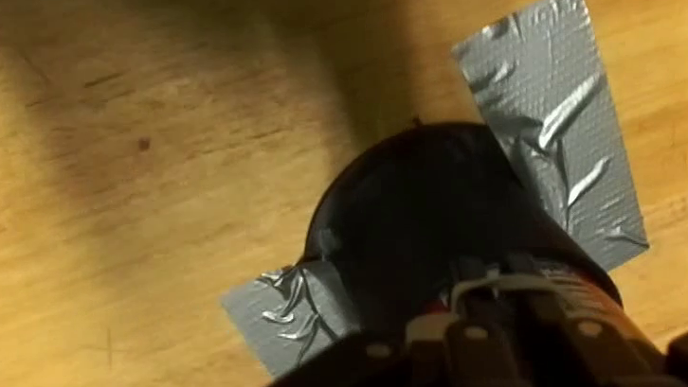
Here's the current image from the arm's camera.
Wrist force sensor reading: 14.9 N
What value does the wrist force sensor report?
The wrist force sensor reports a value of 14.9 N.
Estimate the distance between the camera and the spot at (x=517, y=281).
16 cm
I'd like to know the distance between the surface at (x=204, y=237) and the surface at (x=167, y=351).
5 cm
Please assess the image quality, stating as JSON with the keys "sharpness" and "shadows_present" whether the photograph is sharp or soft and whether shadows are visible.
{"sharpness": "soft", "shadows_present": true}
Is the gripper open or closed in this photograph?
The view of the gripper is too dark and unclear to determine whether it is open or closed.
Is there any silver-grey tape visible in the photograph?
Yes, there is.
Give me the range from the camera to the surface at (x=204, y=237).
25 cm
